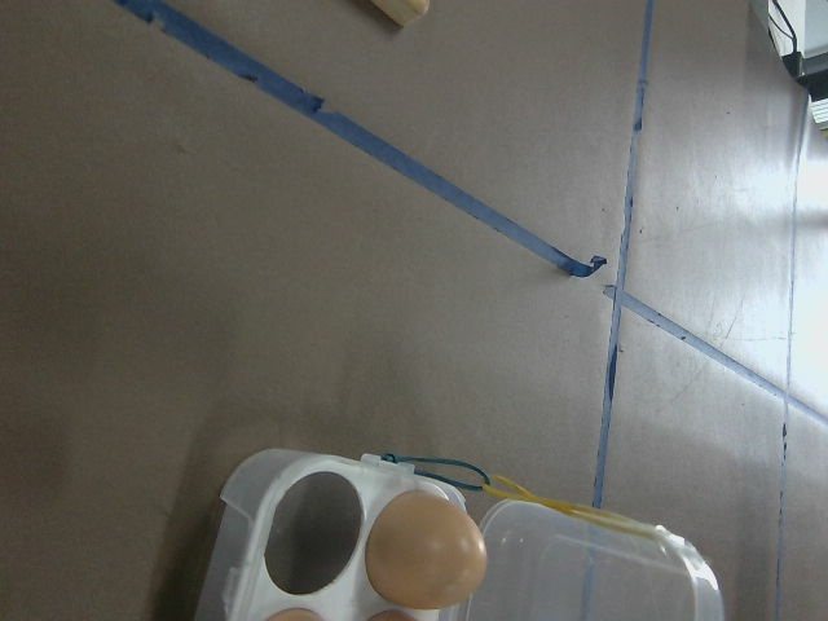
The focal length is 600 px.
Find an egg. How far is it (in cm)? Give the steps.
Position in the image: (427, 549)
Edges: (369, 534), (484, 572)
Size in the image = √((484 - 369)² + (572 - 534)²) = 121 px
True size ≈ 4.6 cm
Distance from the camera = focal length × true size / size in the image = 600 × 4.6 / 121 = 22.8 cm
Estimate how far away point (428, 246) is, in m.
0.301
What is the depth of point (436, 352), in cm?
30.2
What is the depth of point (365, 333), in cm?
27.1
